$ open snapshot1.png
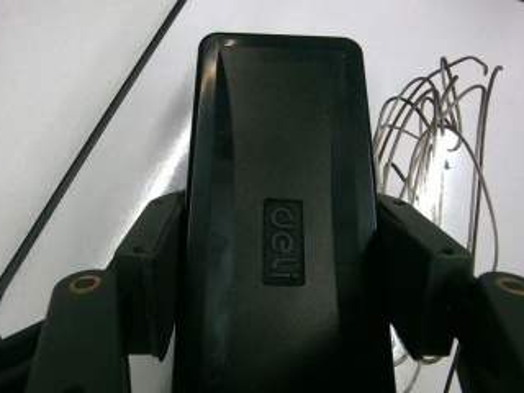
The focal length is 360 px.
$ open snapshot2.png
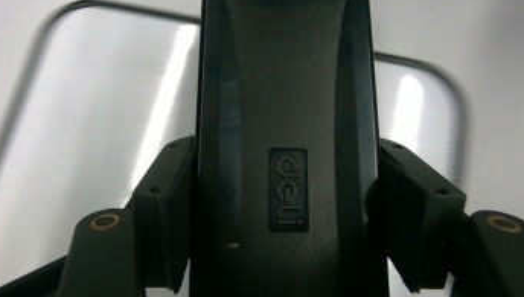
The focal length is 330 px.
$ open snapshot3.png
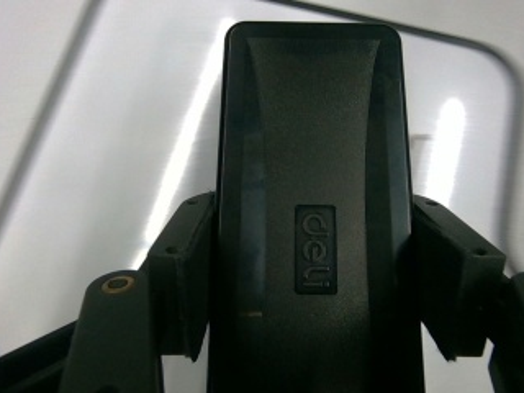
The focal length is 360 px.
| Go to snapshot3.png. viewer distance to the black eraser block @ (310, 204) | 7.8 centimetres |
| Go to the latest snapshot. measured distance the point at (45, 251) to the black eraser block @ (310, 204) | 9.5 centimetres |
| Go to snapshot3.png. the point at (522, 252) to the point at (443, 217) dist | 6.0 centimetres |
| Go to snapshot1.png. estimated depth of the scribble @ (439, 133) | 13.4 centimetres |
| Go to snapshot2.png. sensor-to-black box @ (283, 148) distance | 7.8 centimetres |
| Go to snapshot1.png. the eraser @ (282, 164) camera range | 8.3 centimetres |
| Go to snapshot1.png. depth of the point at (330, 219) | 8.0 centimetres |
